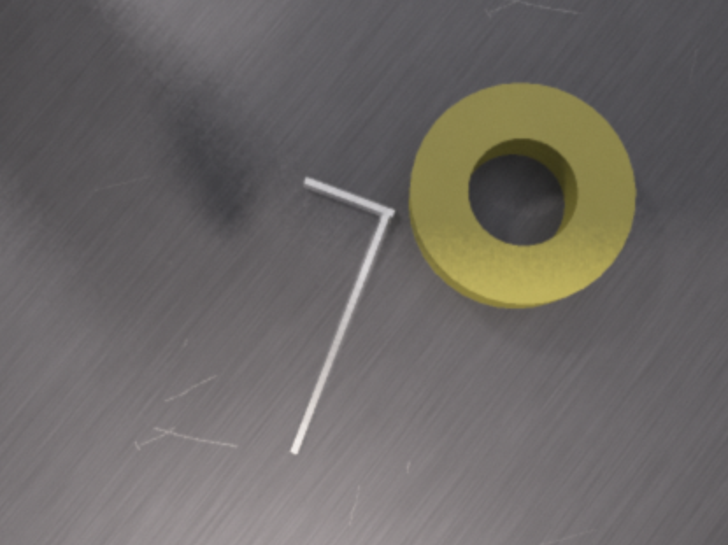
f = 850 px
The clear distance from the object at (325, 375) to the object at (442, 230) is 0.4 centimetres.
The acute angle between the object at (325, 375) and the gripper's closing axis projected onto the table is 68 deg.
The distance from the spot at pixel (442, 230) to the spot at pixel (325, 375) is 5.6 centimetres.
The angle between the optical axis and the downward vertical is 7 deg.
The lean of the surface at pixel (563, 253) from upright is 90 deg.
